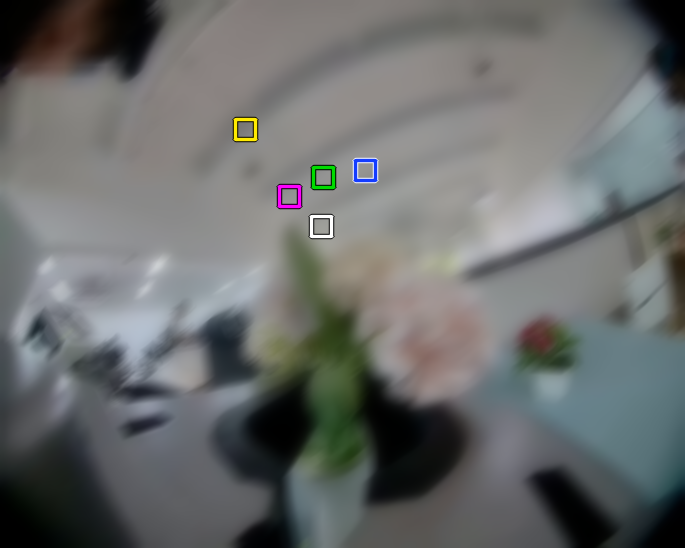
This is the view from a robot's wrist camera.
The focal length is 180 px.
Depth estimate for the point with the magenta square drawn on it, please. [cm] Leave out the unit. 384
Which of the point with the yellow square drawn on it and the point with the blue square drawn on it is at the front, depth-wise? point with the yellow square drawn on it
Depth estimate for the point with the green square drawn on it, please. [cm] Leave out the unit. 360
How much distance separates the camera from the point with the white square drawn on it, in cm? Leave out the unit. 542
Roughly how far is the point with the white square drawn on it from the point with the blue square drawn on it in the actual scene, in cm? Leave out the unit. 224
